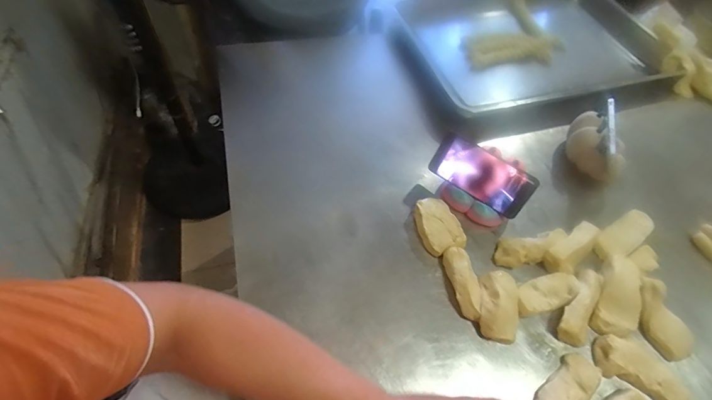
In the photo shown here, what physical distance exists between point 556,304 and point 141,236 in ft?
4.583

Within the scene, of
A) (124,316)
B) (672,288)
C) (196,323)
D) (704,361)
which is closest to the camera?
(124,316)

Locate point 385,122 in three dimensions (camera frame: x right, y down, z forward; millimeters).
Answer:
(63, -164, 758)

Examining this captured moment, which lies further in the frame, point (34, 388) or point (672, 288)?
point (672, 288)

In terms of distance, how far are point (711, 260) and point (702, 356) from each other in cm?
18.0

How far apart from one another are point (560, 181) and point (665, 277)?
226mm

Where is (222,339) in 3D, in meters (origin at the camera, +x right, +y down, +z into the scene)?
(-0.137, 0.144, 0.370)

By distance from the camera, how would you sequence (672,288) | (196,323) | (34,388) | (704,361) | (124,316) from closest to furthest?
(34,388), (124,316), (196,323), (704,361), (672,288)

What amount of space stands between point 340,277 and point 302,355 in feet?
0.584

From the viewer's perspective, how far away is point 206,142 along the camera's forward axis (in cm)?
188.6

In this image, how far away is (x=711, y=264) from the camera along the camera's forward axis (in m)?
0.610

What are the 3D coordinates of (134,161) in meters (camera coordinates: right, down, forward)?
(-0.883, -0.152, 1.431)

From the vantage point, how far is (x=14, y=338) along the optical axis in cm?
22.5

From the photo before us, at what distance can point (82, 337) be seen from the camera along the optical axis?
26.5 cm

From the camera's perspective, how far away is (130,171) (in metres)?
1.428

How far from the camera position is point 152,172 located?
143.0 cm

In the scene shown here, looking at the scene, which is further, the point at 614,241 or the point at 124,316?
the point at 614,241

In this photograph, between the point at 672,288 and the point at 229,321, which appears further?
the point at 672,288

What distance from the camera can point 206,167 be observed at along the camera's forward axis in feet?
4.725

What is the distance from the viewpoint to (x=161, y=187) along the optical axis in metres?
1.420

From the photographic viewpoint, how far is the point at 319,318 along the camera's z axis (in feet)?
1.660

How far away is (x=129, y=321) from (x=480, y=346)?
0.427 metres

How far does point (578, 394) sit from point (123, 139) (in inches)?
63.28
